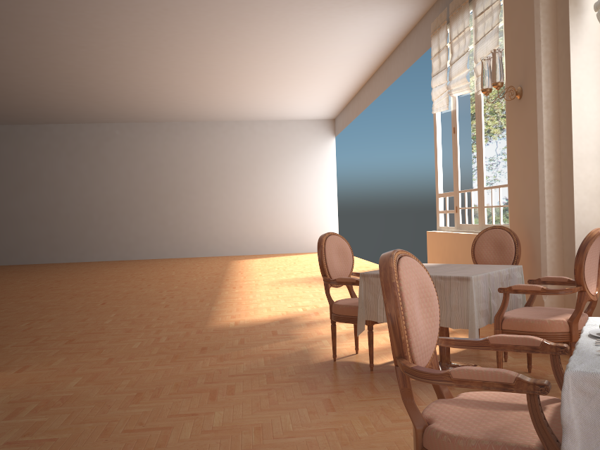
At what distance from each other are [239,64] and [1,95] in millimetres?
5875

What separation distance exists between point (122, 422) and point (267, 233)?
1546cm

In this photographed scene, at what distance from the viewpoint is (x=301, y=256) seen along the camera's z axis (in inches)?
668

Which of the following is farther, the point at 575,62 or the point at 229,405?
the point at 575,62

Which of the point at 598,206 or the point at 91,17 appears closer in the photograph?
the point at 598,206

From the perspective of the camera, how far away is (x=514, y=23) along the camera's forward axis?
4.86 m

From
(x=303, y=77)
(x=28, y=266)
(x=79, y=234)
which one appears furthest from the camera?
(x=79, y=234)

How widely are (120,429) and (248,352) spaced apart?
1.81 m

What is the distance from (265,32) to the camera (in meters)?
9.91

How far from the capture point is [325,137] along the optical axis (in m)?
18.9

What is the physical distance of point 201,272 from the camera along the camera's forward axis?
13008 mm

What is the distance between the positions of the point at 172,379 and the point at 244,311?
2.97 metres

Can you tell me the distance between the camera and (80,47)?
413 inches

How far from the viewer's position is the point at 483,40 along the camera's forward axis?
6.66 meters

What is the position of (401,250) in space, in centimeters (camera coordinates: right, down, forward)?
(33, 8, 202)

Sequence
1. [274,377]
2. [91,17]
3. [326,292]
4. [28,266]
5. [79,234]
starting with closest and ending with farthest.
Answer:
[274,377] < [326,292] < [91,17] < [28,266] < [79,234]

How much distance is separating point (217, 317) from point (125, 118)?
12.3 metres

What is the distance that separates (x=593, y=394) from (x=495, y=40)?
561 cm

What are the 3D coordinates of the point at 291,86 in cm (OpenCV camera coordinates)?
(-18, -310, 1401)

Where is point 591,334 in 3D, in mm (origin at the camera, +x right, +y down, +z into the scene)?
(838, 315, 1765)

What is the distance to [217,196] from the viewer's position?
61.0 ft

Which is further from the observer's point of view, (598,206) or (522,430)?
(598,206)

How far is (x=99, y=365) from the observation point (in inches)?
185
